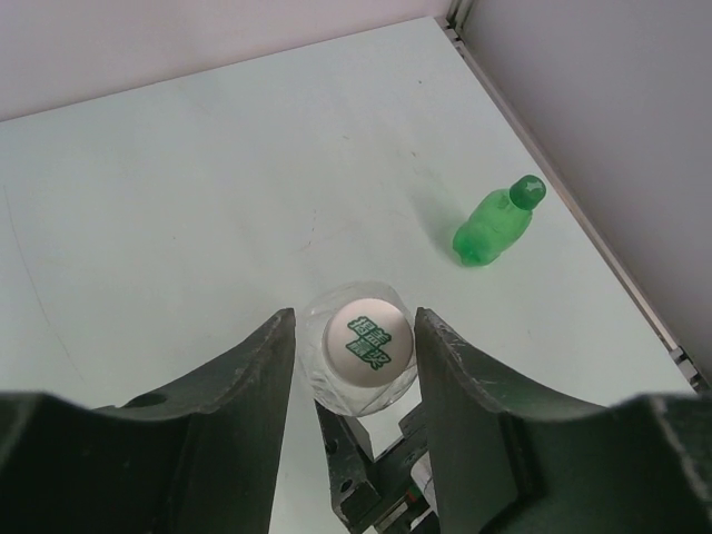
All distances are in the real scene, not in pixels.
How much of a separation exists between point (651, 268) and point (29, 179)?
32.81 inches

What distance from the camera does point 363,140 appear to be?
0.614 meters

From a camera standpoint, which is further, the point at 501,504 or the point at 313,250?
the point at 313,250

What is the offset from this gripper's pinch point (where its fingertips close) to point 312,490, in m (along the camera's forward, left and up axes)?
(0.297, 0.047, -0.209)

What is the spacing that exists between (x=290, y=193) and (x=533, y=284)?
0.341m

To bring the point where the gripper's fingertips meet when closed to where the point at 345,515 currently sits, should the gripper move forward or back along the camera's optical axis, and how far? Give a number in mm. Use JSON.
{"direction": "forward", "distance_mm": 49}

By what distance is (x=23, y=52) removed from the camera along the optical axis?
19.18 inches

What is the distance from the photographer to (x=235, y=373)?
9.2cm

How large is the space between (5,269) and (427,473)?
53.4 centimetres

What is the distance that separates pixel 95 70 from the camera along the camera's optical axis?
54.3cm

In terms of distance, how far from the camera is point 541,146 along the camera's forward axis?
70.0cm

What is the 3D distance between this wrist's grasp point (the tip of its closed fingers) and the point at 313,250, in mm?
399

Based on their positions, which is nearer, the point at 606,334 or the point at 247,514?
the point at 247,514

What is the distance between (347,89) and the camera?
0.642 m

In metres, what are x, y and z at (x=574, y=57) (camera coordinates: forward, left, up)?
(0.606, -0.303, 0.300)

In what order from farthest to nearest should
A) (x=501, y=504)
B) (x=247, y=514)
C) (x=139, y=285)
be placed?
1. (x=139, y=285)
2. (x=247, y=514)
3. (x=501, y=504)

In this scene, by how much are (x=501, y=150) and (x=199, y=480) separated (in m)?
0.663

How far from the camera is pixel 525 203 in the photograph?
437mm

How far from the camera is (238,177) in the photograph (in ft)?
1.847

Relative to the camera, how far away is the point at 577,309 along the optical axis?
57.1 centimetres

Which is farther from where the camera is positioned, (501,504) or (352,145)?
(352,145)

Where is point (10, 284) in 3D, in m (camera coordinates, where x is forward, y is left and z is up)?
(0.473, 0.384, -0.015)

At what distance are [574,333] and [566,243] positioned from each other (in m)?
0.129

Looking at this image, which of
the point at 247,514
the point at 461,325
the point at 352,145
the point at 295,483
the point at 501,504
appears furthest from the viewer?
the point at 352,145

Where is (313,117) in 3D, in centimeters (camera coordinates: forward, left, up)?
(61.5, 6.6, 21.7)

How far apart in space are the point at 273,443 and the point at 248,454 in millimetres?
25

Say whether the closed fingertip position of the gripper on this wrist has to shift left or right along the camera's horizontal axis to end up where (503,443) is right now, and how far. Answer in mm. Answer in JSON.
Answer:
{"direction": "right", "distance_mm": 22}
